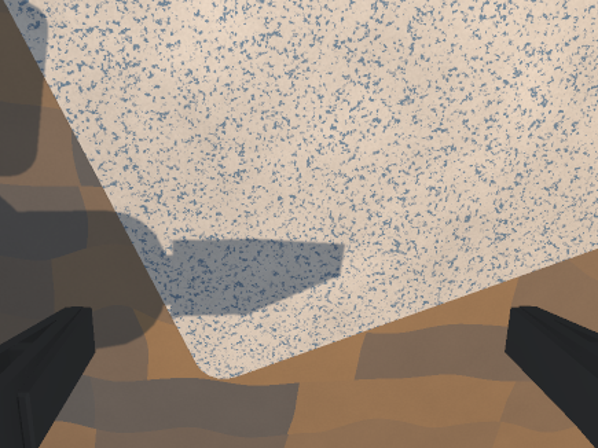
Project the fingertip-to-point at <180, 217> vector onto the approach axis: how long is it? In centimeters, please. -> 5.2
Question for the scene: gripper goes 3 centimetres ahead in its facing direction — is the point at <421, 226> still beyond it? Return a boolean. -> True
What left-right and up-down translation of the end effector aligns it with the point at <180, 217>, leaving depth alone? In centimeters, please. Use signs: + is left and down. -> +3.0, -1.2
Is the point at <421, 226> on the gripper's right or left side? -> right
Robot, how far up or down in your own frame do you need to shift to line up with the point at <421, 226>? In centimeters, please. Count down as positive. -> -0.8
